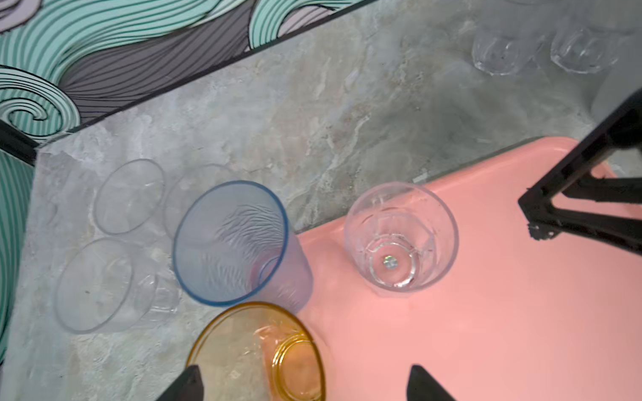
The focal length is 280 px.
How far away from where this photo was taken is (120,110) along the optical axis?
50.2 centimetres

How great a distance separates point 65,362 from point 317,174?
14.50 inches

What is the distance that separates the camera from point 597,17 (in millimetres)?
315

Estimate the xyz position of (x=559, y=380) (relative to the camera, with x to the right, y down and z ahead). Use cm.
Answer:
(19.6, 13.9, 24.2)

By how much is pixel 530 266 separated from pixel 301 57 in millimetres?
394

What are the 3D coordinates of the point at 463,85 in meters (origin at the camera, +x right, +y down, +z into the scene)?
(0.181, -0.137, 0.383)

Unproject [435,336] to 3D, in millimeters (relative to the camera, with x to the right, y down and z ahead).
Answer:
(106, 119, 268)

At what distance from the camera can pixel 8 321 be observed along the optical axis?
15.23 inches

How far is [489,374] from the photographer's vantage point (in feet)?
0.82

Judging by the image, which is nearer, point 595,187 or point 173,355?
point 595,187

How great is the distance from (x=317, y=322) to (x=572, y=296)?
9.17 inches

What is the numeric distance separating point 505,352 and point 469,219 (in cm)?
11.9

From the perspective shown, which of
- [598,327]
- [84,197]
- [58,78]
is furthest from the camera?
[58,78]

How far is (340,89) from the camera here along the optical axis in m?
0.41

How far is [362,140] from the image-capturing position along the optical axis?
1.225 ft

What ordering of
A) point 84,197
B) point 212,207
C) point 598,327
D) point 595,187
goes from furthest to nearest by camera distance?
point 84,197 → point 598,327 → point 212,207 → point 595,187

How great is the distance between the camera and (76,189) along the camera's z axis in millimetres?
422

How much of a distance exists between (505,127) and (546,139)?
4.1 centimetres

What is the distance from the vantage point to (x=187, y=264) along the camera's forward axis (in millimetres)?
195

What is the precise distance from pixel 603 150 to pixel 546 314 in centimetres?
20.5

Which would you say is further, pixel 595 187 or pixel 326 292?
pixel 326 292

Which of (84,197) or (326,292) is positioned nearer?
(326,292)

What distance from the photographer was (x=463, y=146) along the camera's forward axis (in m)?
0.35
